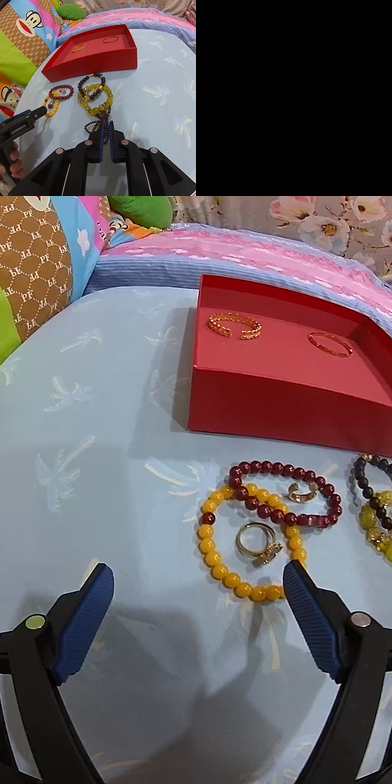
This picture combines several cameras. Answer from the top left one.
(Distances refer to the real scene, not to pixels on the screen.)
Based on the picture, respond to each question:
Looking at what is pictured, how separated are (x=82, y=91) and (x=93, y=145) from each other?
0.122m

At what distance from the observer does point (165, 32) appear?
0.263m

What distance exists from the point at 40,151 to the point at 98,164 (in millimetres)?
131

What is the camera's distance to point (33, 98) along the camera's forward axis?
9.99 inches

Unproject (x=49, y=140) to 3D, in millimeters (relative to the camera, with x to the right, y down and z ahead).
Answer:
(-98, 83, 155)

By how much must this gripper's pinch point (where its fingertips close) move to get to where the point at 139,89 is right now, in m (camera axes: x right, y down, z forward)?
(0.061, -0.057, 0.026)

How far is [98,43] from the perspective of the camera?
0.305 meters

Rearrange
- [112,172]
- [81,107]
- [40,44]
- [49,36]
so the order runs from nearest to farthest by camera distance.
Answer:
[112,172] → [81,107] → [40,44] → [49,36]

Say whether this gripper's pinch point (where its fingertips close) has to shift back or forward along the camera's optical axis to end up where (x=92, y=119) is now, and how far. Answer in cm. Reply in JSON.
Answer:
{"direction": "forward", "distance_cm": 2.5}

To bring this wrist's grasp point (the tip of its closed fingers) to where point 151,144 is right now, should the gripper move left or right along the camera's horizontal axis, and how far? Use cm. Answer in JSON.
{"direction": "right", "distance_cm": 5.9}

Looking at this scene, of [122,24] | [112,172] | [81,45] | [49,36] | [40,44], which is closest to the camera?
[112,172]

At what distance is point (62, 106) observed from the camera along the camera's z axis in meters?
0.191

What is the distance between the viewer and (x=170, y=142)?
0.091 metres

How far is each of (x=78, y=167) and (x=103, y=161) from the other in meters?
0.079

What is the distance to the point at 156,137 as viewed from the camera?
0.104 metres

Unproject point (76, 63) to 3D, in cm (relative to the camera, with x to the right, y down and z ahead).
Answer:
(-4.8, -7.4, 18.7)

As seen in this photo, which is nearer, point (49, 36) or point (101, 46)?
point (101, 46)

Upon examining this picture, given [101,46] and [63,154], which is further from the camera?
[101,46]

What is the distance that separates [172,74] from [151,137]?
5.38 inches

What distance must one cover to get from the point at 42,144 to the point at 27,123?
8.4 cm

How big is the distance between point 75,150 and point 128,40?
0.316 metres

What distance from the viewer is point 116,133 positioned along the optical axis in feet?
0.299

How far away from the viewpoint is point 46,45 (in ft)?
1.373

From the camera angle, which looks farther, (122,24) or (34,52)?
(34,52)

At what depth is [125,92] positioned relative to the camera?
0.523ft

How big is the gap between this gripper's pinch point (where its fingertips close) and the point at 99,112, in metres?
0.031

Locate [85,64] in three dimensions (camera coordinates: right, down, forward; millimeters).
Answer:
(-26, -71, 188)
